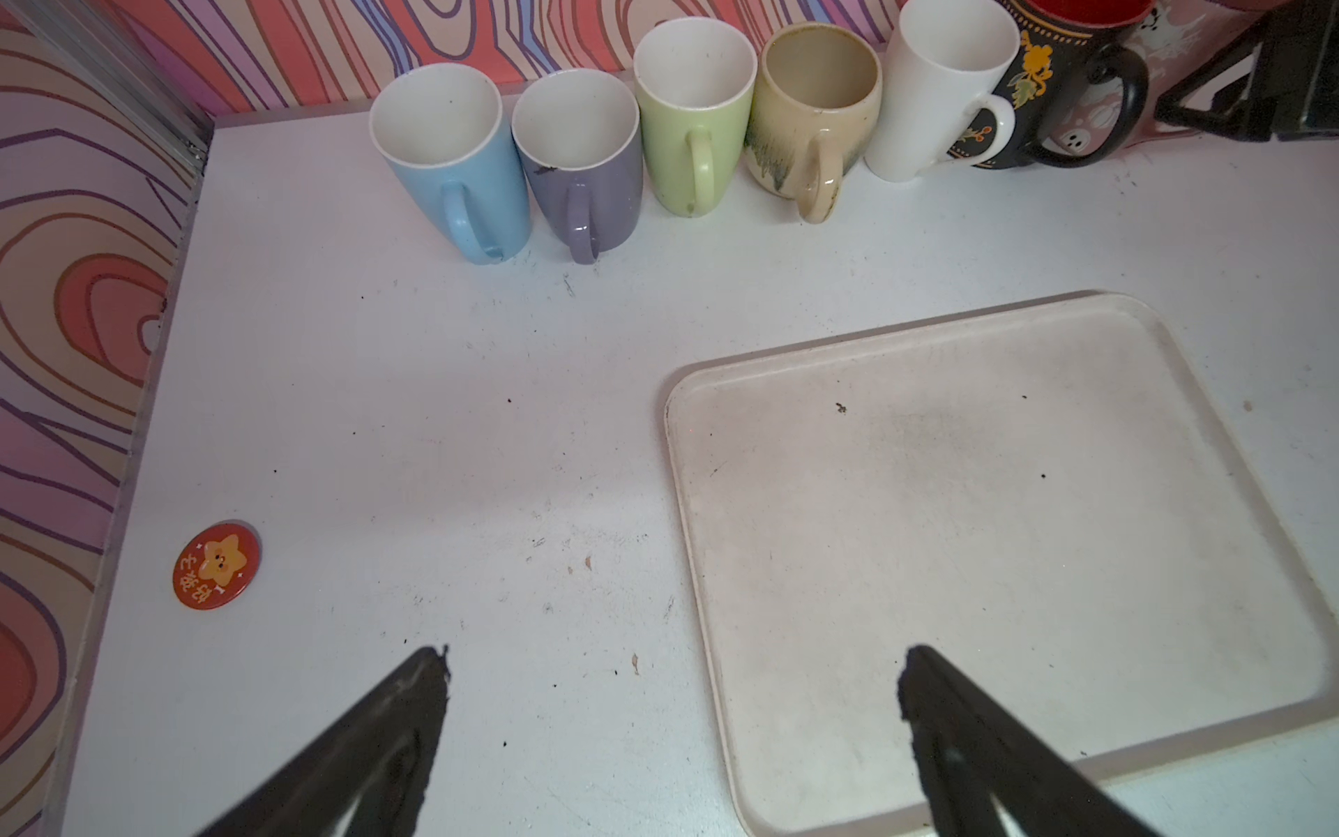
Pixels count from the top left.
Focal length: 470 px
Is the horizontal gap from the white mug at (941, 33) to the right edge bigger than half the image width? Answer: no
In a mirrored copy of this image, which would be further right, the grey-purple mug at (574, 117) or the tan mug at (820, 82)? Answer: the grey-purple mug
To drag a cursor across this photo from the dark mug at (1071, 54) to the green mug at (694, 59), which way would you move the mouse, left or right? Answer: left
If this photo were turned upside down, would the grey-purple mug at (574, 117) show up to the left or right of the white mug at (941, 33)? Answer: right
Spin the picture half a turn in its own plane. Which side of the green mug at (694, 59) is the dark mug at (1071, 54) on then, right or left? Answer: left
